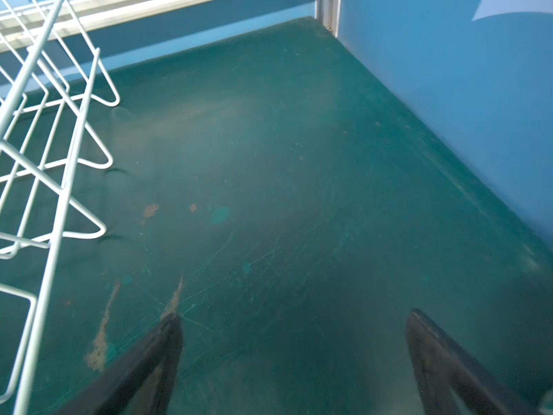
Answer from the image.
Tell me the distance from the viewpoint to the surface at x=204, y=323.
0.175 m
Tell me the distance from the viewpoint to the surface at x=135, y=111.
0.298 m
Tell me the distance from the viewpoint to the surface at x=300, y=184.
0.223 m
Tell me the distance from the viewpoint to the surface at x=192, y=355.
0.167 m
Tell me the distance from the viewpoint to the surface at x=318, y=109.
0.271 m
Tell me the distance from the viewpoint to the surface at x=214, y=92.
0.304 m
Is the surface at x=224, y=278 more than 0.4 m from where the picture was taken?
No
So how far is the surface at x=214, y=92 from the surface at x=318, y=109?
0.142 m
